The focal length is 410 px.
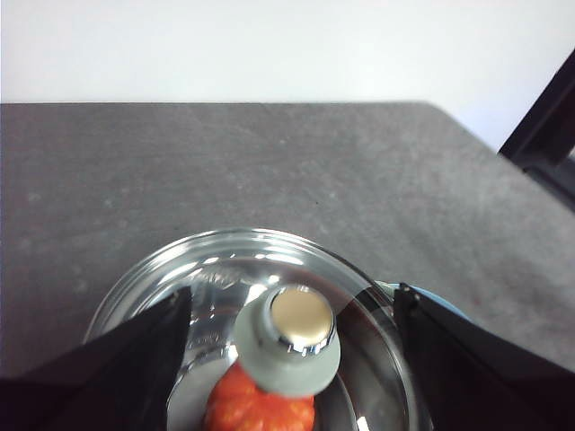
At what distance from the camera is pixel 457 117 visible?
1154mm

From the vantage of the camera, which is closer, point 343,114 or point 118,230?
point 118,230

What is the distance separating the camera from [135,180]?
554 mm

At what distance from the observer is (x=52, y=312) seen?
396 mm

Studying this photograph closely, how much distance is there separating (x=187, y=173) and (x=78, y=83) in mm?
218

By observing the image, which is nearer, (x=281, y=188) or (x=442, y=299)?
(x=442, y=299)

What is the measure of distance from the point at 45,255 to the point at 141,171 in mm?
179

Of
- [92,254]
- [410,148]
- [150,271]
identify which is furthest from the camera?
[410,148]

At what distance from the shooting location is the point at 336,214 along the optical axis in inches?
25.04

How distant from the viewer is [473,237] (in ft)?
2.305

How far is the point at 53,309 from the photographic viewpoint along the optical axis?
0.398 meters

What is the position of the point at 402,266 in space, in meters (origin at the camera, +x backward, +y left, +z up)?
(-0.594, -0.157, -0.073)

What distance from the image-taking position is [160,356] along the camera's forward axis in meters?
0.106

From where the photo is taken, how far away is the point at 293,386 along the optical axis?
0.235 meters

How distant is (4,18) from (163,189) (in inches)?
11.34

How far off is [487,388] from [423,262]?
556 mm

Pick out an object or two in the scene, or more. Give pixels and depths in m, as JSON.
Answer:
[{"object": "orange pumpkin", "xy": [261, 409], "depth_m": 0.267}]

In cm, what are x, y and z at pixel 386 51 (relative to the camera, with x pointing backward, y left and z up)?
(-88.3, -19.9, 35.5)
